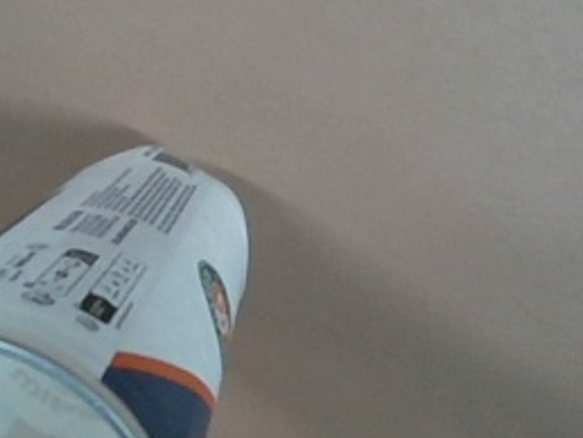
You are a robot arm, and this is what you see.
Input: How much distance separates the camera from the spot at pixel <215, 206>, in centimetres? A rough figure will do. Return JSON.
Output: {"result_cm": 28}
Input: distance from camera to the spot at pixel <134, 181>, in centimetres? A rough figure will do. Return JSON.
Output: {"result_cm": 25}
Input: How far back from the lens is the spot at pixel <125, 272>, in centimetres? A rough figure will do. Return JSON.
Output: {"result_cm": 17}
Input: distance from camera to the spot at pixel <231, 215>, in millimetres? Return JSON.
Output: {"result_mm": 305}
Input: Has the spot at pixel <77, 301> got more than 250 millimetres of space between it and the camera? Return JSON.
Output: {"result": false}
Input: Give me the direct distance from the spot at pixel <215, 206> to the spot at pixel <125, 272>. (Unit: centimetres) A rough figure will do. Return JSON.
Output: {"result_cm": 11}
